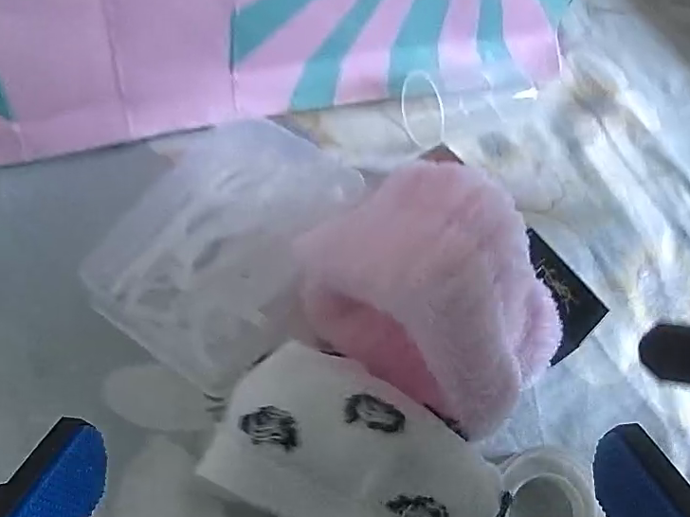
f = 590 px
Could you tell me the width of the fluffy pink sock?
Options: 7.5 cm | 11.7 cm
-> 7.5 cm
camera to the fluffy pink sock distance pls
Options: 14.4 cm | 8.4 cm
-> 14.4 cm
